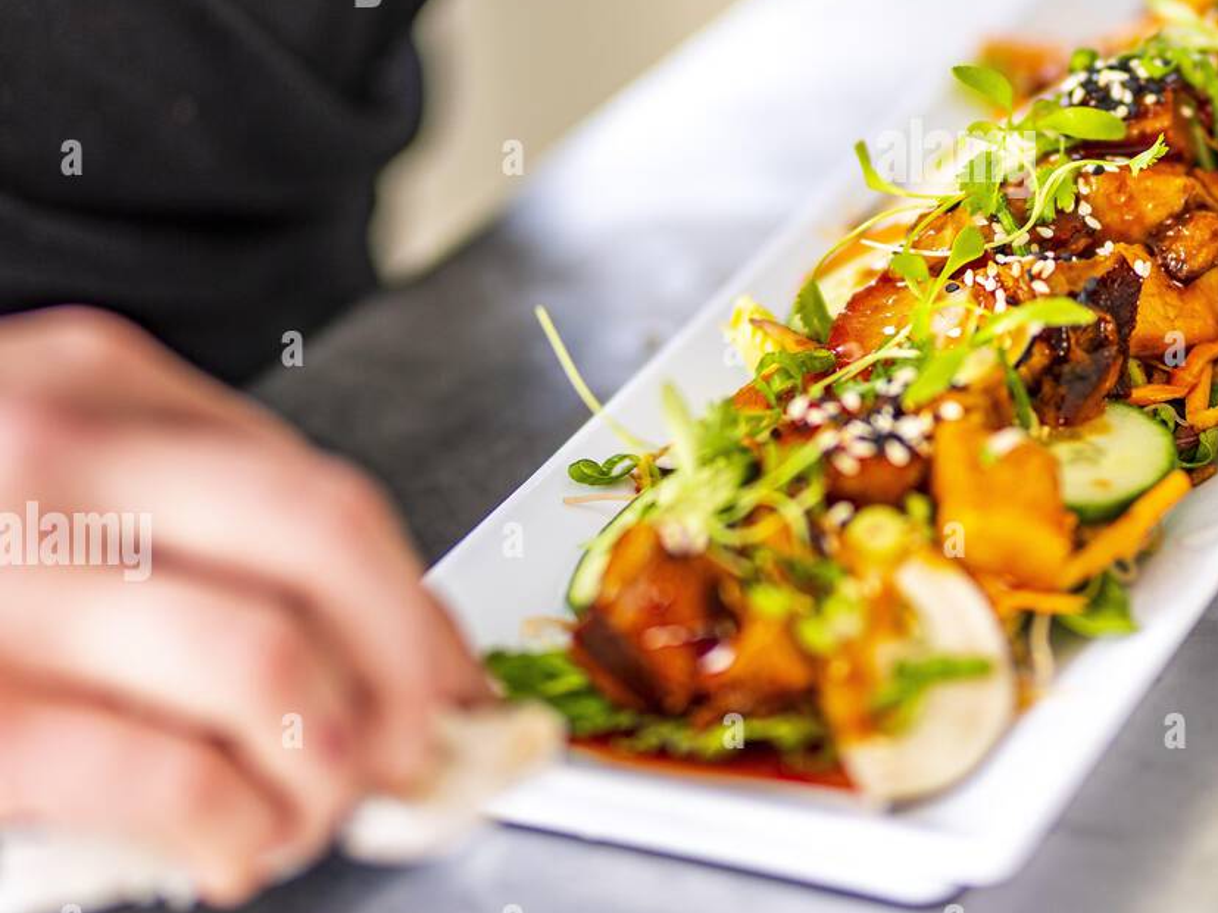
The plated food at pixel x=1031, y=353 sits 27 inches from the camera.
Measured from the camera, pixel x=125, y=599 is 23 inches away.
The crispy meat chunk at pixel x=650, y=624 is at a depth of 25 inches.
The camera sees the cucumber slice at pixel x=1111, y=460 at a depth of 27 inches.
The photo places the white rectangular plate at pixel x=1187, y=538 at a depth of 27 inches.
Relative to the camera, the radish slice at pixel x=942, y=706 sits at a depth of 25 inches.
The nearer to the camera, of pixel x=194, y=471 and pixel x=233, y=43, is pixel x=194, y=471.
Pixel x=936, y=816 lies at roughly 24 inches from the camera.
